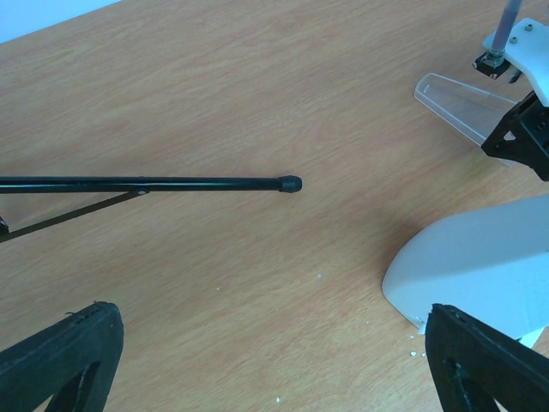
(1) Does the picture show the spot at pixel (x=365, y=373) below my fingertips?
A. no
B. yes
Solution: B.
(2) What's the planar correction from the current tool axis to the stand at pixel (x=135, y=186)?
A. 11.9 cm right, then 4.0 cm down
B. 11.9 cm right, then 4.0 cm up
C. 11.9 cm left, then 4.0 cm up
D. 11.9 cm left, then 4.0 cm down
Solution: D.
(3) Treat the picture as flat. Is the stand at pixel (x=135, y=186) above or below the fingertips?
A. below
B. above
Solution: B.
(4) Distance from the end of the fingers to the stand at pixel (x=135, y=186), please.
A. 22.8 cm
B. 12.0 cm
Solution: A.
